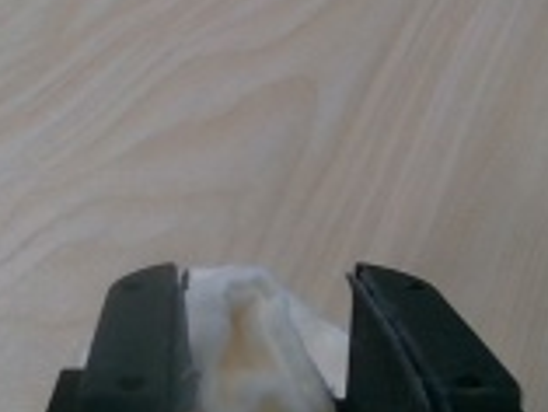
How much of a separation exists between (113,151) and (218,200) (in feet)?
0.09

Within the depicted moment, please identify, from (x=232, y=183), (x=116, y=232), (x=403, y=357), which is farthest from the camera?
(x=232, y=183)

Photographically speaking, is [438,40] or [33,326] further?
[438,40]

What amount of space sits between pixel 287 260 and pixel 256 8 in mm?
89

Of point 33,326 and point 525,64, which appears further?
point 525,64

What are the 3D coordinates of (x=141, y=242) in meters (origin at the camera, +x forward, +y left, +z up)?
(0.163, 0.029, -0.008)

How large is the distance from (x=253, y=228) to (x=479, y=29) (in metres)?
0.15

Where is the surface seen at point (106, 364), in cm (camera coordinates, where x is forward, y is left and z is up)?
(7.6, 1.7, -1.6)

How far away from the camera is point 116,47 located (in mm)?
195

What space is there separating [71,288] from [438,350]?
0.09m

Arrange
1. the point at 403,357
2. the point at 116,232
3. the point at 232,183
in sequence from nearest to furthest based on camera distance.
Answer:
1. the point at 403,357
2. the point at 116,232
3. the point at 232,183

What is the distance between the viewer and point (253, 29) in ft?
0.74

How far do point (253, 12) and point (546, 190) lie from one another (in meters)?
0.11

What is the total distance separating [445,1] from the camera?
290 mm

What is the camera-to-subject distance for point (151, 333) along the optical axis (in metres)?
0.08

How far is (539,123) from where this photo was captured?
27.1 cm

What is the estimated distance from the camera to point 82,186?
0.538 feet

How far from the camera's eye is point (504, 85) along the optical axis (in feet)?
0.90

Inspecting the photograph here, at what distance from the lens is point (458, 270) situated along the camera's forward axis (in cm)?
20.7

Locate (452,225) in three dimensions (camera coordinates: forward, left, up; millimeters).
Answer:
(217, -48, -6)

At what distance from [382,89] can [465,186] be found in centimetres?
3.9

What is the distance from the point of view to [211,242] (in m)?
0.17
